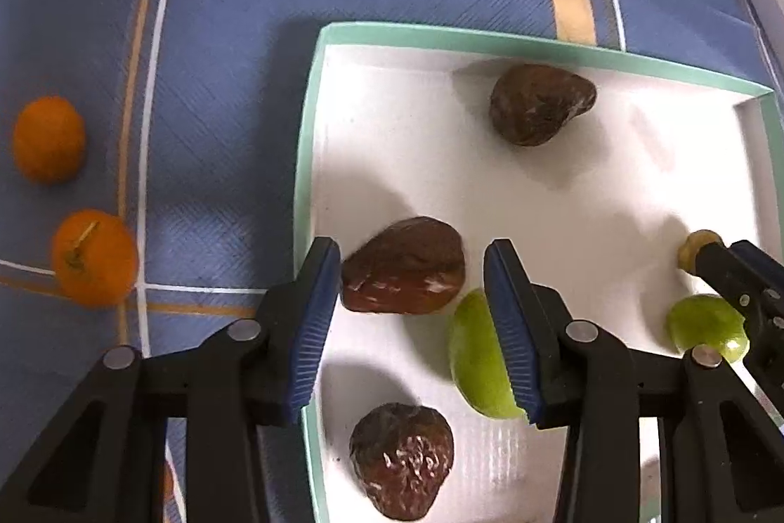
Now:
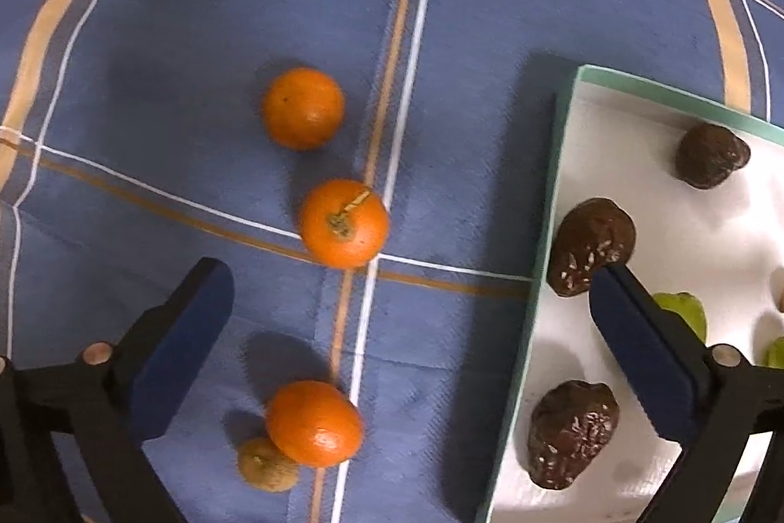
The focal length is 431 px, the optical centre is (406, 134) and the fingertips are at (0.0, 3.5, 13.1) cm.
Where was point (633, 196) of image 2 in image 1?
[439, 168]
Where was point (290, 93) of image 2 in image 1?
[24, 128]
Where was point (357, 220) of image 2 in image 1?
[88, 254]
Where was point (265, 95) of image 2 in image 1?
[12, 133]
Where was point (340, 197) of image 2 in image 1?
[74, 232]
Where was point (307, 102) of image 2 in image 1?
[39, 133]
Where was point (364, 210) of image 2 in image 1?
[95, 242]
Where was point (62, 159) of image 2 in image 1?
out of view
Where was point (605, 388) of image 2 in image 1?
[424, 411]
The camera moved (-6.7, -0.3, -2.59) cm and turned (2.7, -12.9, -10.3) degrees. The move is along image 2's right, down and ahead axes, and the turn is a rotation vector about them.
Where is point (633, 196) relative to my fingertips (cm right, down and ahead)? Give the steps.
Same point in image 1: (439, 168)
Lens distortion: too large to triangulate
Depth ~ 19.5 cm
Right of the camera ~ 11.4 cm
Down from the camera ~ 3.1 cm
From the fingertips = (right, down, depth) - fingertips = (11.4, 3.1, 19.5) - (0.0, 3.5, 13.1) = (11.4, -0.4, 6.4) cm
Is that point where the fingertips would close? no
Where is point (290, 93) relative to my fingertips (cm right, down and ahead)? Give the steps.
Same point in image 1: (24, 128)
Lens distortion: too large to triangulate
Depth ~ 17.5 cm
Right of the camera ~ -4.9 cm
Down from the camera ~ -1.7 cm
From the fingertips = (right, down, depth) - fingertips = (-4.9, -1.7, 17.5) - (0.0, 3.5, 13.1) = (-4.9, -5.2, 4.4) cm
Is that point where the fingertips would close? no
